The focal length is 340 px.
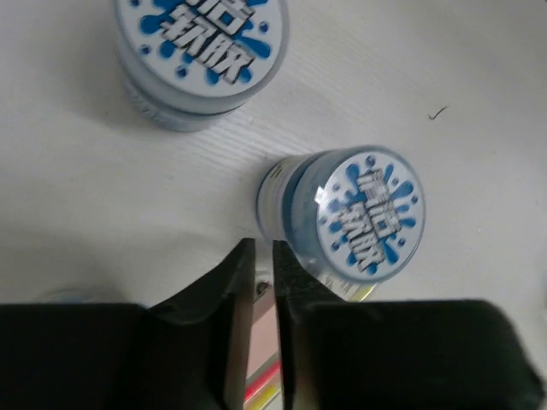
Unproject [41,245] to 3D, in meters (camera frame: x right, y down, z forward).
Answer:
(-0.116, 0.018, 0.164)

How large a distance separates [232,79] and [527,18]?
30.4cm

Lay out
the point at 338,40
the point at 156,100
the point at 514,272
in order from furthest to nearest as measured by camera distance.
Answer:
1. the point at 514,272
2. the point at 338,40
3. the point at 156,100

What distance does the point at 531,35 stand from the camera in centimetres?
28.6

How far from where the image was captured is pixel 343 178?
0.145m

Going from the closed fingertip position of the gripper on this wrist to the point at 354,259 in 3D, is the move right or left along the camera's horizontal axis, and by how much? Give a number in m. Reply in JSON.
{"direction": "right", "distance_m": 0.041}

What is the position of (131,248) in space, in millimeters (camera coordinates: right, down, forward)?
(-78, 21, 179)

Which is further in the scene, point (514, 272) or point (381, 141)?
point (514, 272)

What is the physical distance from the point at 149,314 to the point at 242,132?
169mm

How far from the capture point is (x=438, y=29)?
248 mm

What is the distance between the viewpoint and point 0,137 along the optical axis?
0.155 metres

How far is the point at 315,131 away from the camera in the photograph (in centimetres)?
21.6

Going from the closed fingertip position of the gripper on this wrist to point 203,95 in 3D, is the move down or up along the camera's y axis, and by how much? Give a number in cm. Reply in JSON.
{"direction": "up", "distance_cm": 5.8}

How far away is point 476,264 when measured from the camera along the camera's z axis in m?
0.282

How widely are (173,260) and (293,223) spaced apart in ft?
0.255

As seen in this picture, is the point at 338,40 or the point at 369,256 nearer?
the point at 369,256

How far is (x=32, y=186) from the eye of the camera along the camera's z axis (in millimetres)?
161

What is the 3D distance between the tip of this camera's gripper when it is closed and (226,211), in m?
0.055

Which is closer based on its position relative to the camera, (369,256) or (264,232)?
(369,256)

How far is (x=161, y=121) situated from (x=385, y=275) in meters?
0.134

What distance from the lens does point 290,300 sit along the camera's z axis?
80 millimetres

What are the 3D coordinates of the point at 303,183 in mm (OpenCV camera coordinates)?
(13, -12, 151)

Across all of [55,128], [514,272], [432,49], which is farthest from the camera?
[514,272]

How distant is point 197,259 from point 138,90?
0.095 m

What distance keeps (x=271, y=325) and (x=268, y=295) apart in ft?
0.049

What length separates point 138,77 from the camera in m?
0.123

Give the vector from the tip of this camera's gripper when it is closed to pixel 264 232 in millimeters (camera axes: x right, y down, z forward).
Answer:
(-1, -2, 53)
